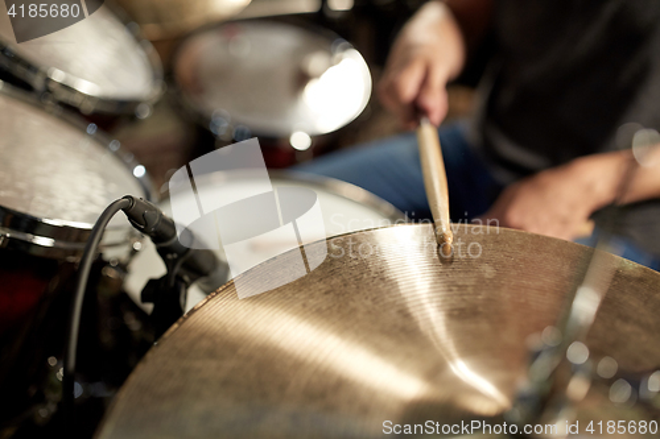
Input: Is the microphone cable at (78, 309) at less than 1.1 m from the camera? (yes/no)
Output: yes
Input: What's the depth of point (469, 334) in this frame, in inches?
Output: 22.2
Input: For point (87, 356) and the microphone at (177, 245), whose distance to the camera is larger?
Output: point (87, 356)
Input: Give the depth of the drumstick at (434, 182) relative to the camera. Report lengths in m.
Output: 0.668
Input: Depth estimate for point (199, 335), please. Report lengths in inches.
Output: 20.4
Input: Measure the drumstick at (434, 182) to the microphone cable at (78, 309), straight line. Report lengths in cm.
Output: 41.1
